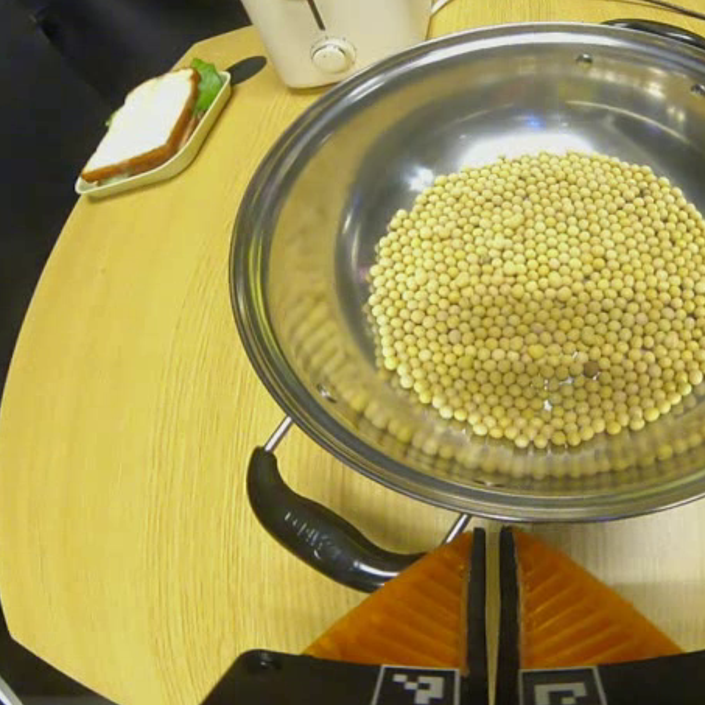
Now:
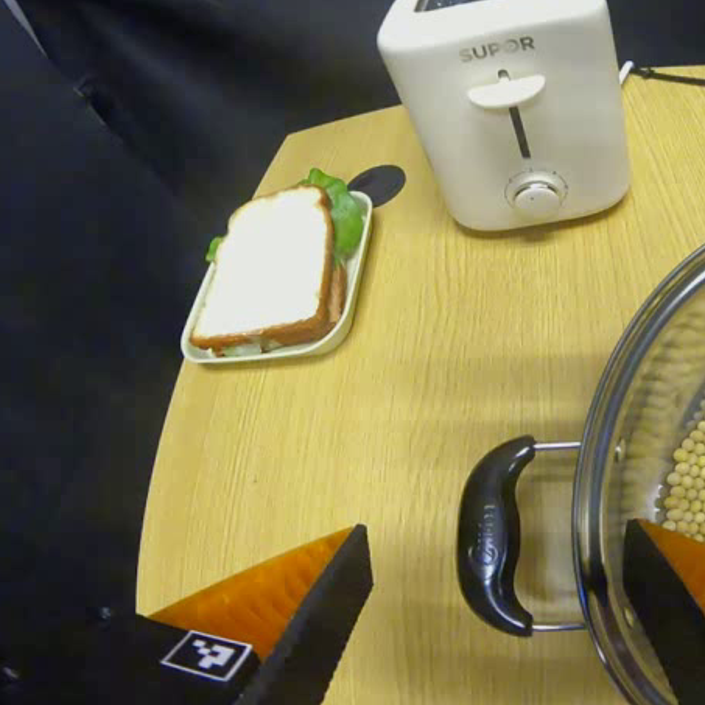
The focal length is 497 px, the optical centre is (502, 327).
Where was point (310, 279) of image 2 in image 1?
[169, 124]
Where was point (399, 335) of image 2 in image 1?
[221, 161]
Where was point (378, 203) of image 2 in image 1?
[239, 79]
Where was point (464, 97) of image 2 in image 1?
out of view
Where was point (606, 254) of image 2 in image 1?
hidden
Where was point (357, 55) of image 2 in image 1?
out of view
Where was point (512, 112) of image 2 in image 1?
out of view
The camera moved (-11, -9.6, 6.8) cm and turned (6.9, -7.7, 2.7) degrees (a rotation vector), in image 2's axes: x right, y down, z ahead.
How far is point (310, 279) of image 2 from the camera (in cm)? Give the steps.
Same point in image 1: (169, 124)
Lens distortion: too large to triangulate
Estimated depth ≈ 27.1 cm
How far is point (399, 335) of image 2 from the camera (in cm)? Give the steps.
Same point in image 1: (221, 161)
Lens distortion: too large to triangulate
Estimated depth ≈ 27.8 cm
